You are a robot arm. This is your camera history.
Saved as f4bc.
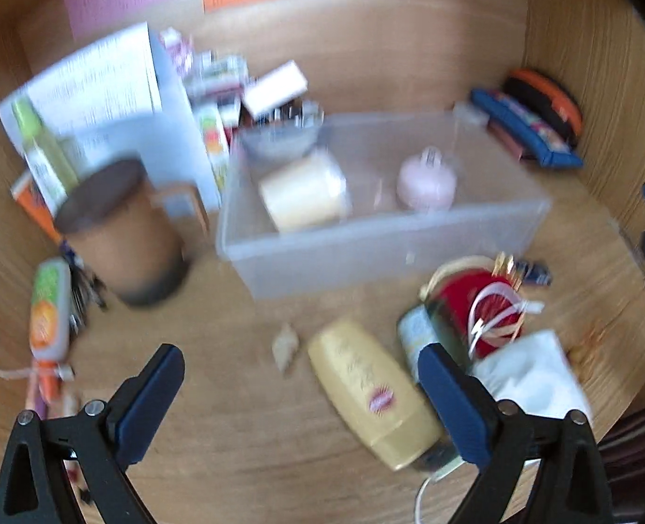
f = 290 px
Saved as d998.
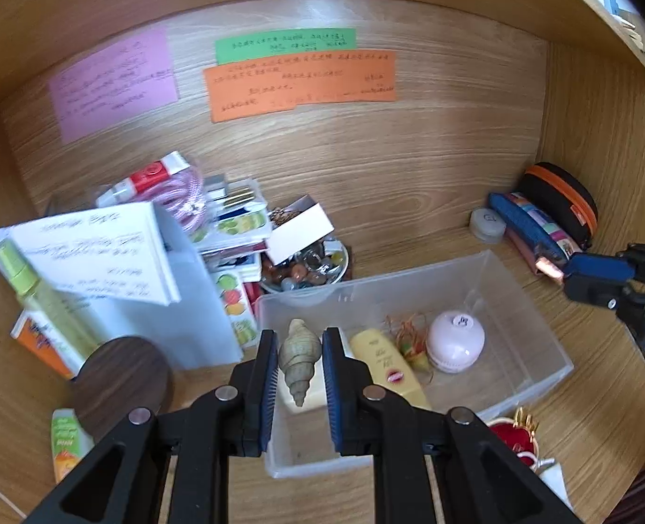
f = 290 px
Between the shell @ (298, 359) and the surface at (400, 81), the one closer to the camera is the shell @ (298, 359).
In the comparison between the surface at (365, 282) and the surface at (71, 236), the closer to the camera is the surface at (71, 236).
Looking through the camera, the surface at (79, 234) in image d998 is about 130 mm away.
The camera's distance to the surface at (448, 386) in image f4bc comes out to 82 mm.
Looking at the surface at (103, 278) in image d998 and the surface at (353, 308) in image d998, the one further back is the surface at (353, 308) in image d998.
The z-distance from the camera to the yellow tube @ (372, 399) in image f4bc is 156 mm.
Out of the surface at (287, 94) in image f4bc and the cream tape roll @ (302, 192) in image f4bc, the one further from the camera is the surface at (287, 94) in image f4bc.
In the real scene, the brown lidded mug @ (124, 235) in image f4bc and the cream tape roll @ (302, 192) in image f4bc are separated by 141 mm, point to point.
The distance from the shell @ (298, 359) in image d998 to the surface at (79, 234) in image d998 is 151 mm.
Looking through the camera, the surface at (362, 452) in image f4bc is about 146 mm away.
